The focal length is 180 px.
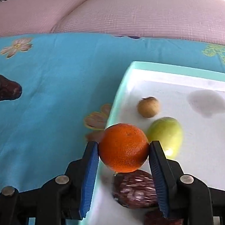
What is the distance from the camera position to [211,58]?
278 millimetres

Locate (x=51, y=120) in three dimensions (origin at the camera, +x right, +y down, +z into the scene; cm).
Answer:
(-8.1, 1.2, 22.9)

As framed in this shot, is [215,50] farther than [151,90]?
Yes

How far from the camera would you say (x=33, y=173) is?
18.4 centimetres

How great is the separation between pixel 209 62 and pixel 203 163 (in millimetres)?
188

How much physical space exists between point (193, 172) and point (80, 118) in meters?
0.149

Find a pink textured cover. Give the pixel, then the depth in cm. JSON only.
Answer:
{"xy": [152, 15], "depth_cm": 39.2}

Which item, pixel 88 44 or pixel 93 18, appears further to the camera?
pixel 93 18

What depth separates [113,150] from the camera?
0.376 ft

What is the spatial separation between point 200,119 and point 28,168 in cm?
21.5

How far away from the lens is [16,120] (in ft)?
0.767

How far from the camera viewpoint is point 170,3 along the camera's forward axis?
428 millimetres

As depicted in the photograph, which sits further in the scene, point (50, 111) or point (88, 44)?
point (88, 44)

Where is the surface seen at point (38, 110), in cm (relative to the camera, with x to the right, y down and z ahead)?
(-10.5, -0.2, 24.1)

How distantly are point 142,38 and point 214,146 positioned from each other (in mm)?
248

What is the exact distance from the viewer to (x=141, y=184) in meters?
0.141

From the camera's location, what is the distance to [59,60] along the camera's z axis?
0.306m

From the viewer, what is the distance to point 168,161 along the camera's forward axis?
97 millimetres
